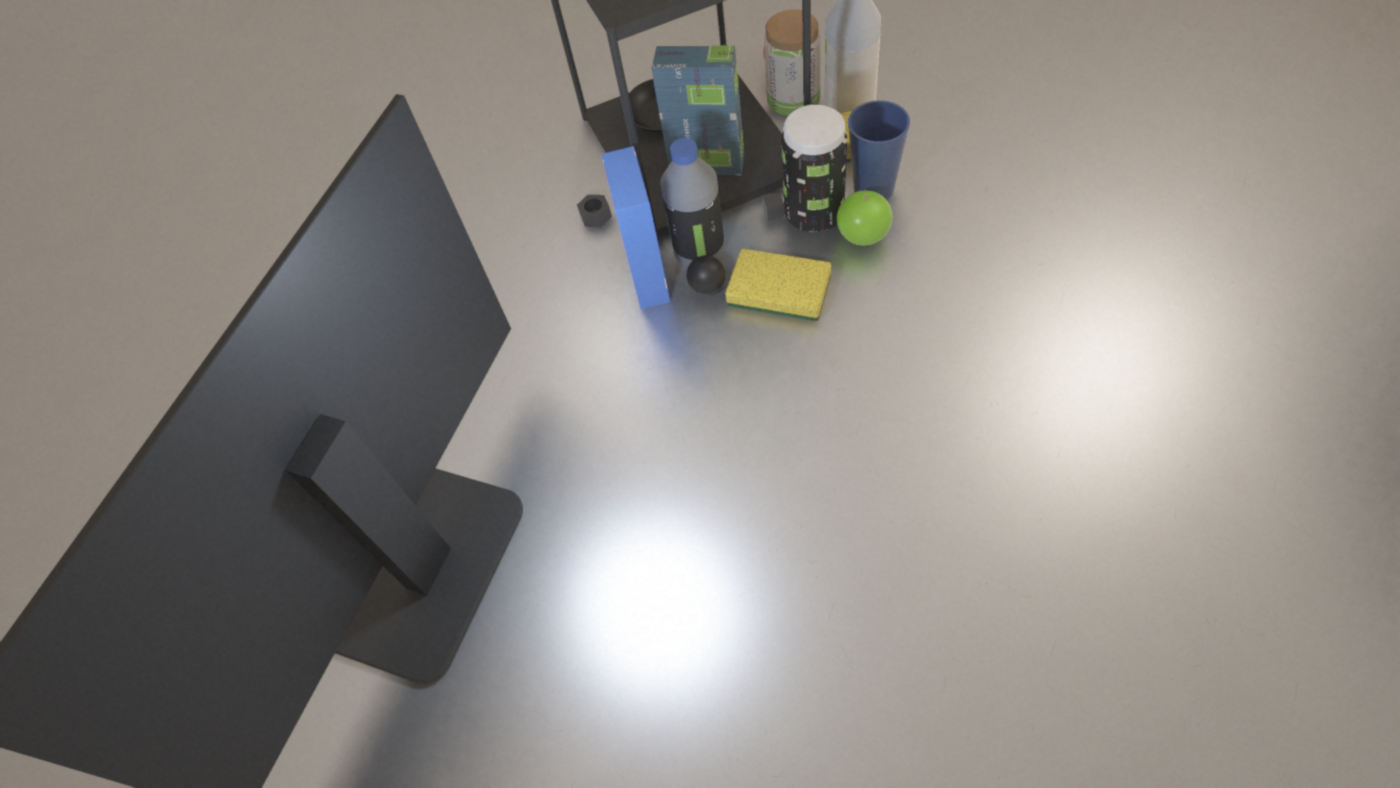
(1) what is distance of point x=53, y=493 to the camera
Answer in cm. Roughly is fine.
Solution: Around 112 cm.
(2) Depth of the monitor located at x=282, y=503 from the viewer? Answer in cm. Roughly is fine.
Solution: Around 78 cm.
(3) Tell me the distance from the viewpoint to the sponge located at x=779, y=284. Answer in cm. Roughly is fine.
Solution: Around 114 cm.
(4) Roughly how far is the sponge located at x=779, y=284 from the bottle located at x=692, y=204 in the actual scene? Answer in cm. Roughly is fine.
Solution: Around 14 cm.
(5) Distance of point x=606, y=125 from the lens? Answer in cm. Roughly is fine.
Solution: Around 133 cm.
